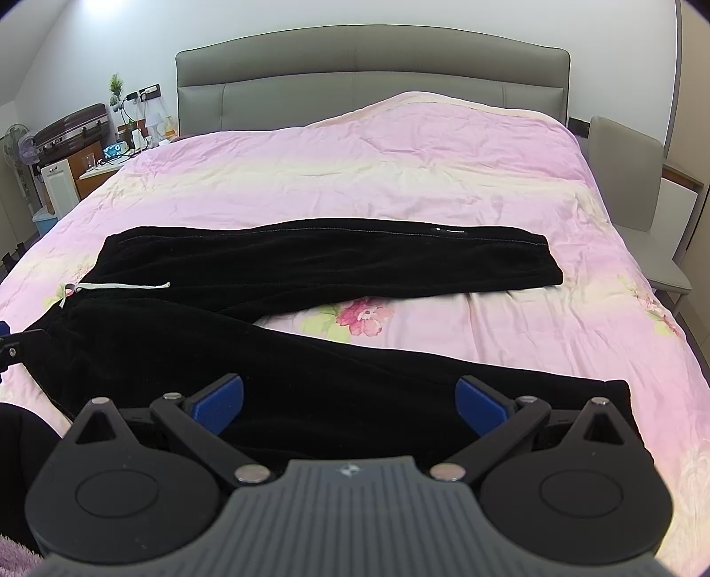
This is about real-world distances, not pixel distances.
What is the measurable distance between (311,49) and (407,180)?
111.2 cm

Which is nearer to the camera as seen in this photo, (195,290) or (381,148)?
(195,290)

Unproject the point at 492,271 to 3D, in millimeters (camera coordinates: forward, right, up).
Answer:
(520, 223, 52)

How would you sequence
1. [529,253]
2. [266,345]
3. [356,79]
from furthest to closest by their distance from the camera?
[356,79] > [529,253] > [266,345]

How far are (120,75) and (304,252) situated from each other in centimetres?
269.5

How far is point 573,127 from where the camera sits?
1.29 metres

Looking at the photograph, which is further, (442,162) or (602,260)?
(442,162)

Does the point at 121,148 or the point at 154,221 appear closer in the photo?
the point at 154,221

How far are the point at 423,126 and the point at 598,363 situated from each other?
0.99 m

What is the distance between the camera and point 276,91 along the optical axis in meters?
1.40

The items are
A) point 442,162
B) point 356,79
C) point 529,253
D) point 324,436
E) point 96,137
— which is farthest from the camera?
point 96,137

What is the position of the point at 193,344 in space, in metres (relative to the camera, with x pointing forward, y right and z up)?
(0.417, -0.228, -0.058)

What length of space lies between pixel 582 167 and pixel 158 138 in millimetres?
2509

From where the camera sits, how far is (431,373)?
0.39 metres

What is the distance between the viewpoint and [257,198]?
0.77 m

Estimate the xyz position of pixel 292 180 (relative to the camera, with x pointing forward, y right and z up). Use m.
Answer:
(0.842, -0.179, 0.328)

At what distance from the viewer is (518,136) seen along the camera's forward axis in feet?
3.20

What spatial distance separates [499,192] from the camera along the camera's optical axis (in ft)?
2.51

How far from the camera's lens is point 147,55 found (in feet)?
5.00

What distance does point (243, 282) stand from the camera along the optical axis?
20.51 inches

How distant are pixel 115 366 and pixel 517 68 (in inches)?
70.20

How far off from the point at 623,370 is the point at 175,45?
2.69m

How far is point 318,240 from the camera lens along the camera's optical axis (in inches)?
23.82
